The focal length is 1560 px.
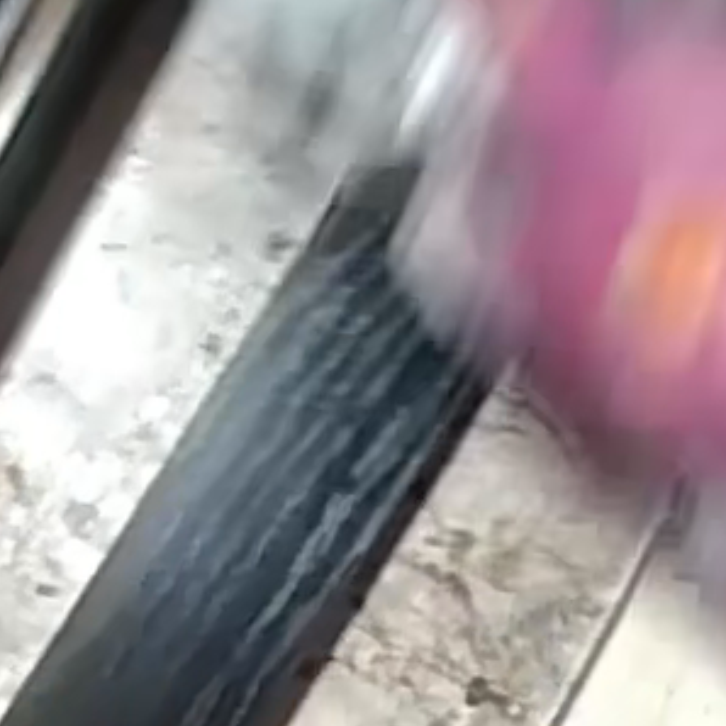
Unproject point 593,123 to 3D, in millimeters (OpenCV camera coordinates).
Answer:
(44, -45, 307)

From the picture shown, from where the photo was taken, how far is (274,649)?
1.174 feet

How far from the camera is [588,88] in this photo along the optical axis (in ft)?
1.014

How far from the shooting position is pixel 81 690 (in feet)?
1.115

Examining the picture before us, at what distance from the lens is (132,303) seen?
14.91 inches

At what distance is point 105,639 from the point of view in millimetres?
343

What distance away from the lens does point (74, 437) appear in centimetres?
36.9

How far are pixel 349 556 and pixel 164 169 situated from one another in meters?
0.104

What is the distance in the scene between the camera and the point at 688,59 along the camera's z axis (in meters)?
0.308

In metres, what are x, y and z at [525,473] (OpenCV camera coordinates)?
(0.039, 0.027, 0.380)

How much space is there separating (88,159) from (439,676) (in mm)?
150

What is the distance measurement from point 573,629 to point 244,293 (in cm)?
11.4

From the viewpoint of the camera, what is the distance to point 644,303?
0.984 ft

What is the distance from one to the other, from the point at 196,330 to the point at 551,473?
0.306 ft

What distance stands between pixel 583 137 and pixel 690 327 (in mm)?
43

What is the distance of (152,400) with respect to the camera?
37.5 cm

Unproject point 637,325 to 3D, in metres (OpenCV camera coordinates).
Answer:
(0.052, -0.007, 0.300)
